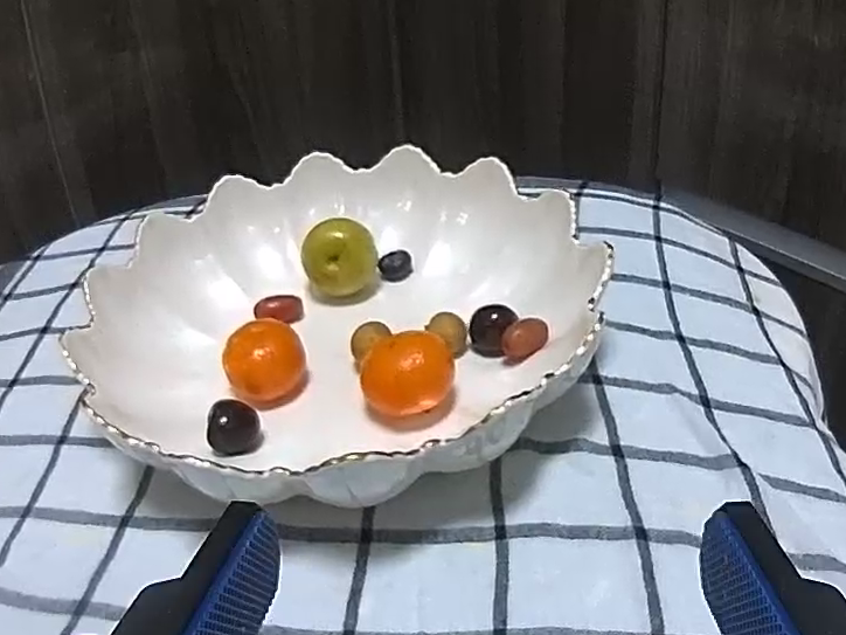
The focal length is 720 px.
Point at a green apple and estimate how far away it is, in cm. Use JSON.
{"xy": [339, 249], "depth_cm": 42.4}
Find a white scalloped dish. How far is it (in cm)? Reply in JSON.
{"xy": [489, 243], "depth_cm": 44.6}
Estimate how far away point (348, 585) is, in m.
0.284
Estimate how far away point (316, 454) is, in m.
0.336
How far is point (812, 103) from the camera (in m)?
0.537
